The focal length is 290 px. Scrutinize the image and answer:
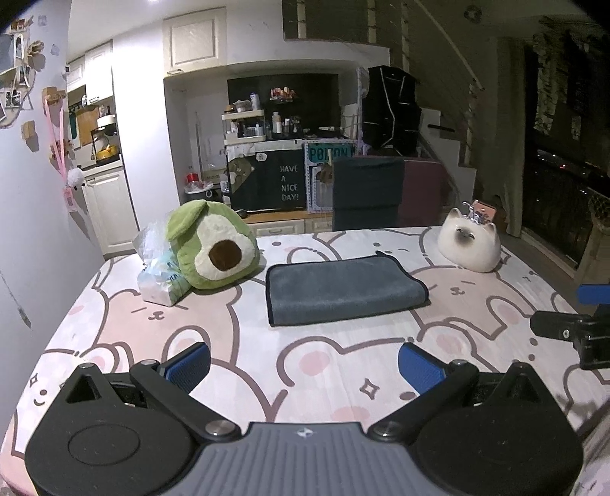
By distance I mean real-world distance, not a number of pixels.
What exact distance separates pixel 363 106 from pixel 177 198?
157.2 cm

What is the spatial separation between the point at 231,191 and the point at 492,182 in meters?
2.756

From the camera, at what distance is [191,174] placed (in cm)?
216.2

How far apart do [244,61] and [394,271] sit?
6.076 feet

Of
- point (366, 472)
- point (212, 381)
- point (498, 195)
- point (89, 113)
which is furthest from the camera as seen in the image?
point (498, 195)

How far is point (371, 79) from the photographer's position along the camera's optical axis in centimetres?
164.5

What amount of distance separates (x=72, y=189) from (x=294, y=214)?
5.561 ft

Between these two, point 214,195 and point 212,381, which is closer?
point 212,381

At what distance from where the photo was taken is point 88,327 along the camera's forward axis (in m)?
0.465

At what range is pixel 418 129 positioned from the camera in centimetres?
189.5

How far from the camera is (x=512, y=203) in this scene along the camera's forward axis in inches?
92.73

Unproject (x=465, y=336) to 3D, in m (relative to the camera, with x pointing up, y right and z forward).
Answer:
(-0.100, 0.279, 0.430)

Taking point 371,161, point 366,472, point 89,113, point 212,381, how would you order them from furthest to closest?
point 89,113, point 371,161, point 212,381, point 366,472

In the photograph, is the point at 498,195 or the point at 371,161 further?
the point at 498,195

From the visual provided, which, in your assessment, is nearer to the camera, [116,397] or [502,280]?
[116,397]

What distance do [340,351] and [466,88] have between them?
2534 millimetres

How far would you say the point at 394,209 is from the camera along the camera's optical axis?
1.414 metres

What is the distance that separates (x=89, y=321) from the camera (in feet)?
1.580

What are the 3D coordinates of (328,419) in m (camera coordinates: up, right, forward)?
(-0.177, 0.030, 0.326)

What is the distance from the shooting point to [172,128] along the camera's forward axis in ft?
5.858

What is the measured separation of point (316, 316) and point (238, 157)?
191.8 cm

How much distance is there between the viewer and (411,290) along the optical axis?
0.494 meters

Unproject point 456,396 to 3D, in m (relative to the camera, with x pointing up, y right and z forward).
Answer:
(-0.036, 0.046, 0.073)
